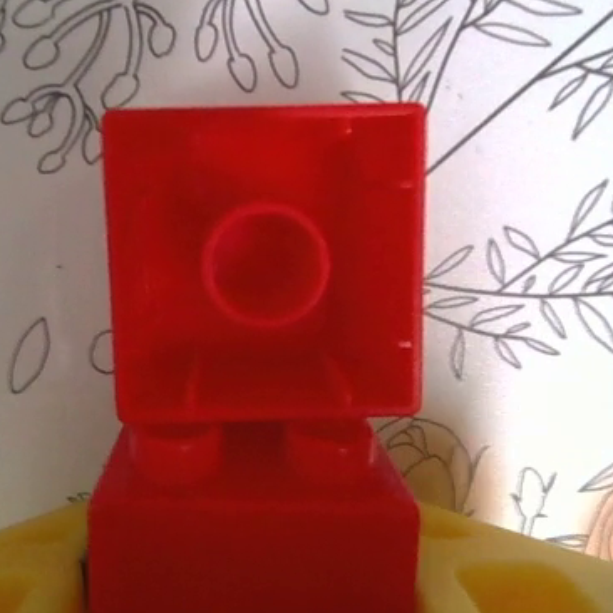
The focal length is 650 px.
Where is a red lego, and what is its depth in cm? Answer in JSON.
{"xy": [253, 518], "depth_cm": 6.5}
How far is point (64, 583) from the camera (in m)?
0.067
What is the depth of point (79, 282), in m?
0.089
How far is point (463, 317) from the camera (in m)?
0.090
